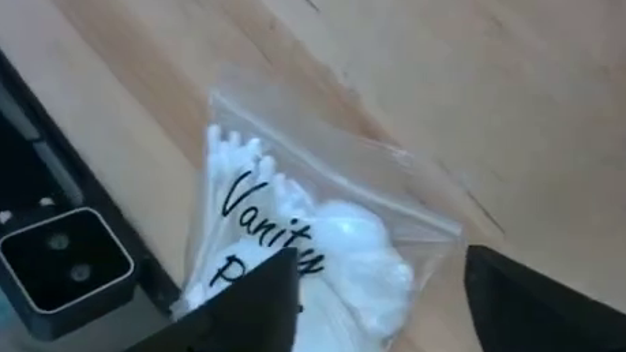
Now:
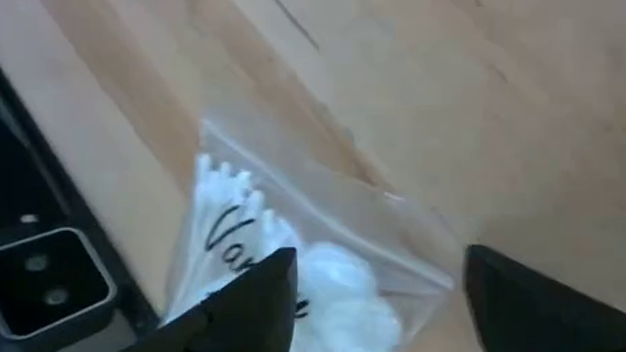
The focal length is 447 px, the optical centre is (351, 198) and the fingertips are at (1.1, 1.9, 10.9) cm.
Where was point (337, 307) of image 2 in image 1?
[351, 261]
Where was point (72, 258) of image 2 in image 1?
[92, 236]
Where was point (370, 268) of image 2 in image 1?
[381, 222]
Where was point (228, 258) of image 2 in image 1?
[244, 222]
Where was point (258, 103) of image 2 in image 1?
[264, 69]
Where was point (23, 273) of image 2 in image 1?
[47, 252]
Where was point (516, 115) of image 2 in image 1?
[515, 63]
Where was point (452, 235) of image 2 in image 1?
[458, 184]
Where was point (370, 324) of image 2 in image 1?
[383, 274]
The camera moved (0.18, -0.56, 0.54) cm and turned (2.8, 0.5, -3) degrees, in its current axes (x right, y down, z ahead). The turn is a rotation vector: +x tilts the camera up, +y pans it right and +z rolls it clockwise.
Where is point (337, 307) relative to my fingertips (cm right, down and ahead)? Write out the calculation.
In image 1: (351, 261)
Lens distortion: small
Corrected for the turn = (351, 261) rotated by (-2.8, -0.5, 3) degrees = (343, 283)
Parallax in y = 283 - 307 = -24 px
Pixels from centre = 283 - 198 = 85 px
Depth = (focal length × move down - pixels from centre × move ahead) / parallax = (447 × (-0.56) - 85 × 0.54) / (-24) = (-250.32 - 45.9) / (-24) = -296.22 / (-24) = 12.3 cm
Right of the camera = (x - centre x) × depth / focal length = (337 - 351) × 12.3 / 447 = -0.4 cm
Down from the camera = (y - centre y) × depth / focal length = (307 - 198) × 12.3 / 447 = 3.0 cm
Offset = (right, down, depth) - fingertips = (-0.4, 3.0, 12.3) - (1.1, 1.9, 10.9) = (-1.5, 1.1, 1.4) cm
Between the fingers? maybe
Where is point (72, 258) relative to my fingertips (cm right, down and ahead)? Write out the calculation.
In image 1: (92, 236)
Lens distortion: small
Corrected for the turn = (92, 236) rotated by (-2.8, -0.5, 3) degrees = (83, 244)
Parallax in y = 244 - 258 = -14 px
Pixels from centre = 244 - 198 = 46 px
Depth = (focal length × move down - pixels from centre × move ahead) / parallax = (447 × (-0.56) - 46 × 0.54) / (-14) = (-250.32 - 24.84) / (-14) = -275.16 / (-14) = 19.7 cm
Right of the camera = (x - centre x) × depth / focal length = (72 - 351) × 19.7 / 447 = -12.3 cm
Down from the camera = (y - centre y) × depth / focal length = (258 - 198) × 19.7 / 447 = 2.6 cm
Offset = (right, down, depth) - fingertips = (-12.3, 2.6, 19.7) - (1.1, 1.9, 10.9) = (-13.4, 0.7, 8.8) cm
Between the fingers? no
